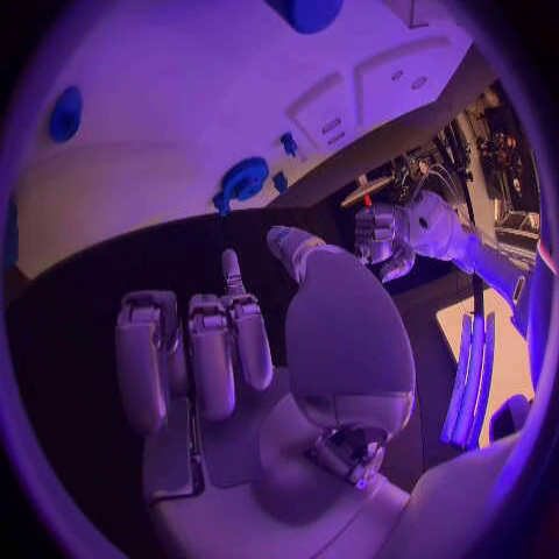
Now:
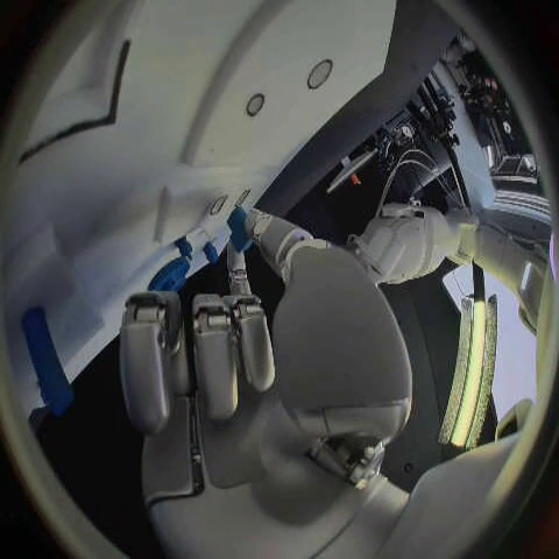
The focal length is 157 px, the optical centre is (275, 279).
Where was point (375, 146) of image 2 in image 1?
[392, 173]
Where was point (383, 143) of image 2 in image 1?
[401, 173]
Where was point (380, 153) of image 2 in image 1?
[396, 181]
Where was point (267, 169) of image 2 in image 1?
[356, 127]
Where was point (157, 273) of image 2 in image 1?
[246, 159]
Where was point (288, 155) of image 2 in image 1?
[368, 127]
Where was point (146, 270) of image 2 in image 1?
[249, 140]
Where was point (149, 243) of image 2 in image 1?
[284, 107]
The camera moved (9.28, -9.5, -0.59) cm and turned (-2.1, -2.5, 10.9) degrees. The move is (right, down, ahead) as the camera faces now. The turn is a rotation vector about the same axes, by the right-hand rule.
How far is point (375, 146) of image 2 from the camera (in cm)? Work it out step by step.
Same point in image 1: (392, 173)
Lens distortion: too large to triangulate
Depth by eye ≈ 102.3 cm
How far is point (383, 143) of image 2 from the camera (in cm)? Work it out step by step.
Same point in image 1: (401, 173)
Lens distortion: too large to triangulate
Depth by eye ≈ 90.0 cm
